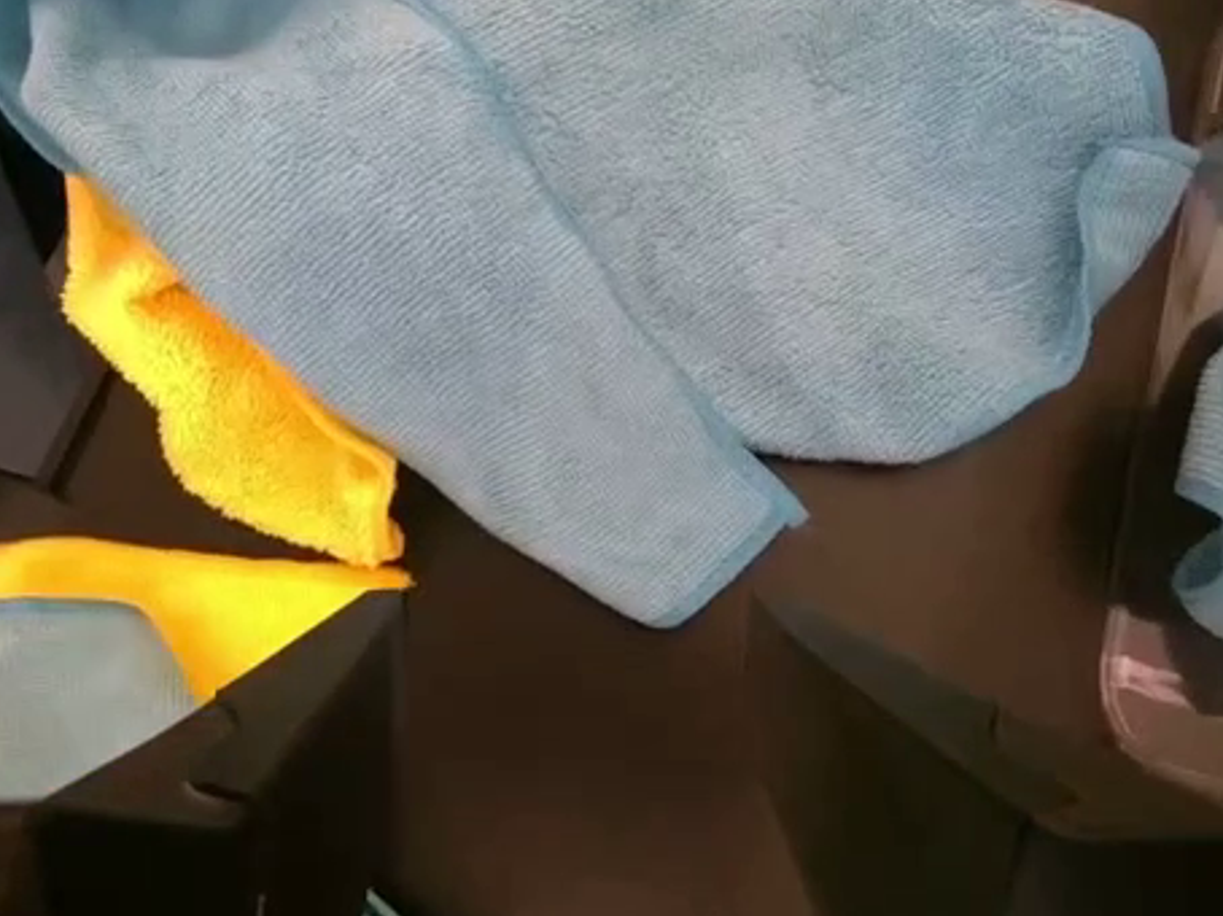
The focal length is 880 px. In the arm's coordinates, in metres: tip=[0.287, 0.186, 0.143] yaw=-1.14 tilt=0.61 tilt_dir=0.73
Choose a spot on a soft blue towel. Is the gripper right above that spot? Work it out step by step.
Soft blue towel: at (847, 176)
Where the gripper would land: (640, 649)
Offset right in the picture ≈ 0.063 m
Offset up in the picture ≈ 0.133 m
Picture right, in the arm's axes = (cos(yaw), sin(yaw)) = (cos(-1.14), sin(-1.14)) = (0.418, -0.909)
Picture up, in the arm's axes = (-sin(yaw), cos(yaw)) = (0.909, 0.418)
Move = offset right × picture right + offset up × picture up = 0.063 × (0.418, -0.909) + 0.133 × (0.909, 0.418) = (0.147, -0.002) m
Goal = tip + move = (0.287, 0.186) + (0.147, -0.002) = (0.434, 0.184) m
Length of the move = √(0.147² + (-0.002)²) = 0.147 m
Lined up (within 0.02 m)? 0.147 ≥ 0.02, so no
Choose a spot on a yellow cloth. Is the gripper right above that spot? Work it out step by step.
Yellow cloth: at (270, 459)
Where the gripper would land: (640, 649)
Offset right in the picture ≈ -0.105 m
Offset up in the picture ≈ 0.055 m
Picture right, in the arm's axes = (cos(yaw), sin(yaw)) = (cos(-1.14), sin(-1.14)) = (0.418, -0.909)
Picture up, in the arm's axes = (-sin(yaw), cos(yaw)) = (0.909, 0.418)
Move = offset right × picture right + offset up × picture up = -0.105 × (0.418, -0.909) + 0.055 × (0.909, 0.418) = (0.006, 0.118) m
Goal = tip + move = (0.287, 0.186) + (0.006, 0.118) = (0.293, 0.304) m
Length of the move = √(0.006² + 0.118²) = 0.118 m
Lined up (within 0.02 m)? 0.118 ≥ 0.02, so no
